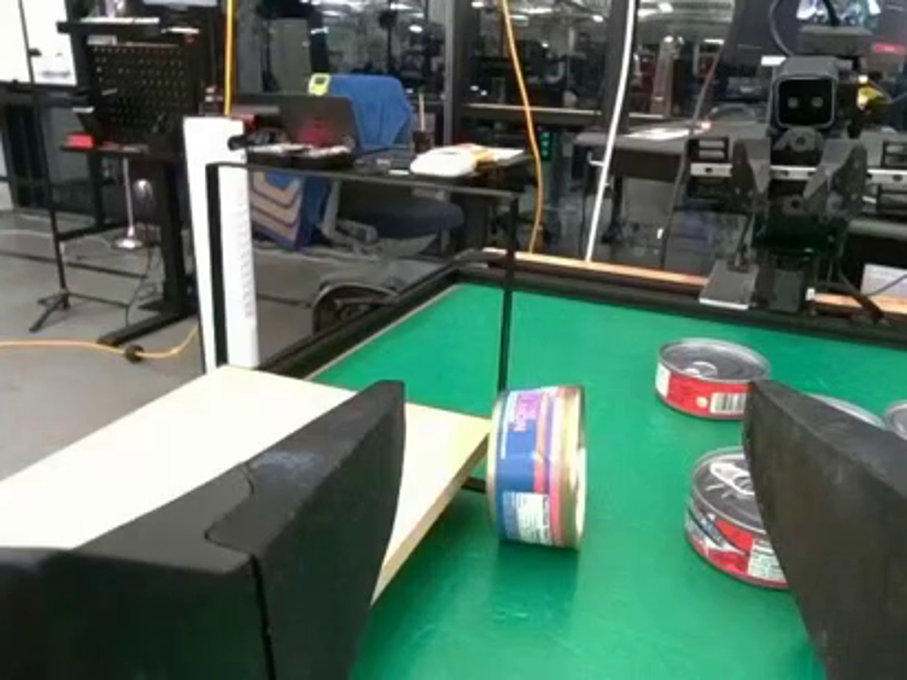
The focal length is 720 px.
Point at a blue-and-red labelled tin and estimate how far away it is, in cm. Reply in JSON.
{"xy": [537, 460], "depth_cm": 34.3}
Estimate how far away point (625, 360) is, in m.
0.624
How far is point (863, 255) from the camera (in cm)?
95.6
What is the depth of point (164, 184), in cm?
252.5
